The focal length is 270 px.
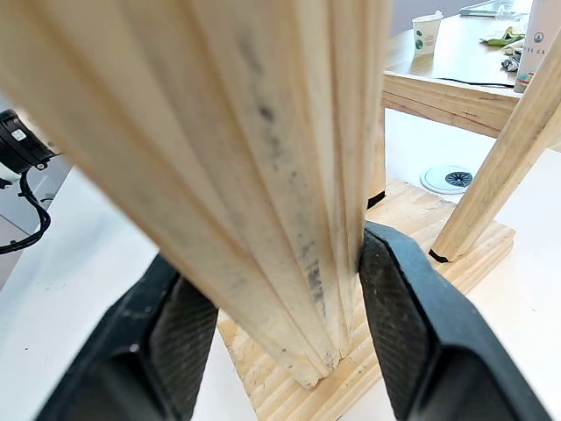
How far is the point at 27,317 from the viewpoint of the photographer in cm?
31.0

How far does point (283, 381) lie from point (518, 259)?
0.216 meters

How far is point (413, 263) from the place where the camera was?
0.065 meters

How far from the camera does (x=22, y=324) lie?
0.305m

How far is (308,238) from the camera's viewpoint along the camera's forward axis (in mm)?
62

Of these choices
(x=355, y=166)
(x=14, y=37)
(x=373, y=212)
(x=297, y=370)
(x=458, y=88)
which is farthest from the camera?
(x=373, y=212)

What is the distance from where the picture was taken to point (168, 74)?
0.036m

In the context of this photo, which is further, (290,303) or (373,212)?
(373,212)

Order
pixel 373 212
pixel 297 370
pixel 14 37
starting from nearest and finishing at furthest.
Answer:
1. pixel 14 37
2. pixel 297 370
3. pixel 373 212

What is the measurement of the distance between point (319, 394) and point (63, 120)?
0.531 feet

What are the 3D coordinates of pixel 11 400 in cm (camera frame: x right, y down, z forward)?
(-25.1, 16.5, 23.5)

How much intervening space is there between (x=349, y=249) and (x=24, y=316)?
42.0 cm

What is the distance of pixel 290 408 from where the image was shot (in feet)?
0.481

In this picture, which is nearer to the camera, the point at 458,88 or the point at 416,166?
the point at 458,88

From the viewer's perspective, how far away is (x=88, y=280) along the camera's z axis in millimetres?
333

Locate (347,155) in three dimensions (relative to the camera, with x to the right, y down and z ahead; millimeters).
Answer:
(13, -14, 57)

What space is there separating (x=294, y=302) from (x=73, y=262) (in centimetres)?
41.8

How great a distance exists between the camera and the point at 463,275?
0.190 metres

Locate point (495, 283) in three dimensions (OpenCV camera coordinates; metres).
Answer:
(0.167, 0.050, 0.211)

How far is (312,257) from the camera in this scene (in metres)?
0.067

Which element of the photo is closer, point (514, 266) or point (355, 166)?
point (355, 166)

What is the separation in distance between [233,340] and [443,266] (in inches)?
6.30
